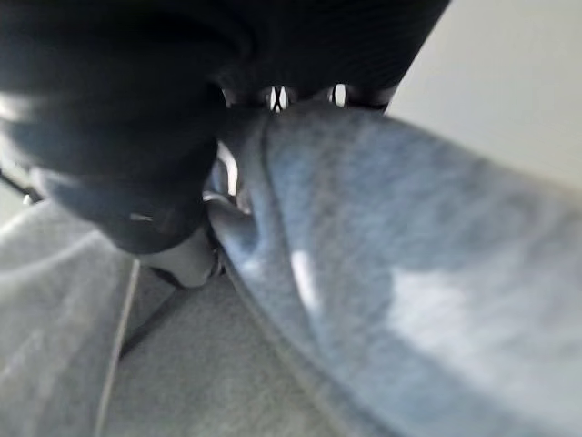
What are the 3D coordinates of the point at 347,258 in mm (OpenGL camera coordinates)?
(19, -7, -77)

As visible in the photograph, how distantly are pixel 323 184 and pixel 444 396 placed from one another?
0.193 feet

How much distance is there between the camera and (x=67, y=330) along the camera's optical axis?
0.095 meters

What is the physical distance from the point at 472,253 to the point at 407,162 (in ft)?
0.091

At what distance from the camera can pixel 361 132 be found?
0.275ft

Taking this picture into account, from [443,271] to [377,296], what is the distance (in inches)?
0.64

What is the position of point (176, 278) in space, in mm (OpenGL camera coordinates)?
(-33, -15, -95)

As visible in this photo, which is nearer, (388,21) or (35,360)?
(388,21)

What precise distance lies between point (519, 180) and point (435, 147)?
0.067 ft

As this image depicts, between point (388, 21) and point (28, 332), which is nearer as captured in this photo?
point (388, 21)

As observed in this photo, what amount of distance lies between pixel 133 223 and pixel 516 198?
94mm

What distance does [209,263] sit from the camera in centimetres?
9.6

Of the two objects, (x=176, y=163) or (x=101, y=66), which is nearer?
(x=101, y=66)

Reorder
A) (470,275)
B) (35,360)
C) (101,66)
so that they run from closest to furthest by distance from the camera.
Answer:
1. (101,66)
2. (470,275)
3. (35,360)

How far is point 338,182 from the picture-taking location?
82 mm

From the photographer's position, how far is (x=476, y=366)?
0.062m

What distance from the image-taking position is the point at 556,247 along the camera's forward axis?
2.44 inches

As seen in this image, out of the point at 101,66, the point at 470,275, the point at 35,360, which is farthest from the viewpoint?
the point at 35,360

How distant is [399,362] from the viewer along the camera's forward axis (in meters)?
0.070

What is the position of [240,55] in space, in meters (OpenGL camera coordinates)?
(-0.008, 0.037, -0.060)

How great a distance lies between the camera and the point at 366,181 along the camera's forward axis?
0.261 feet

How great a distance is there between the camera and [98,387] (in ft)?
0.327

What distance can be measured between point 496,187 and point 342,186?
36mm
